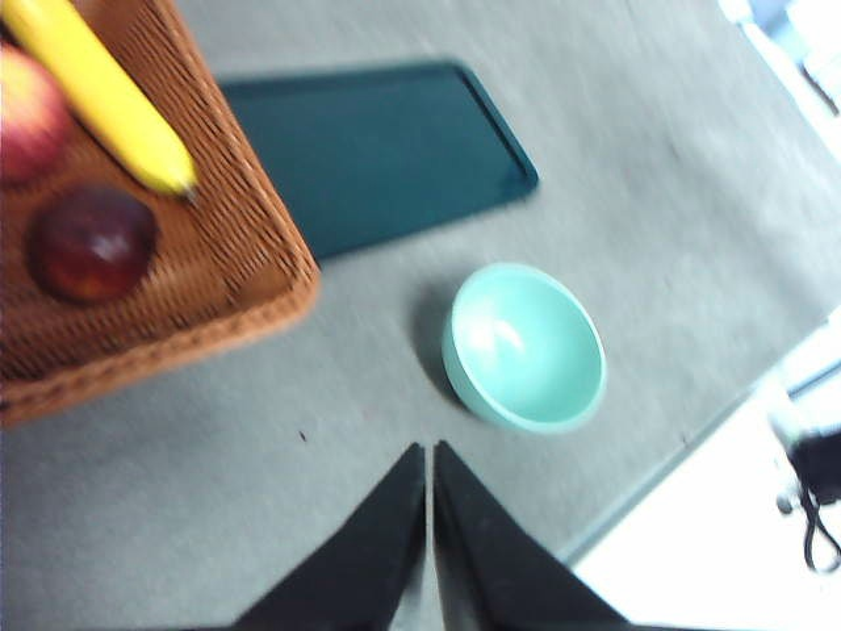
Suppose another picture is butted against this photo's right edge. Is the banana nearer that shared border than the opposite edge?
no
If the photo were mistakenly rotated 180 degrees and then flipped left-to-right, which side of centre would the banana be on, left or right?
left
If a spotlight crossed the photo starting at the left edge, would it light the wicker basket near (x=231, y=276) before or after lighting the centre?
before
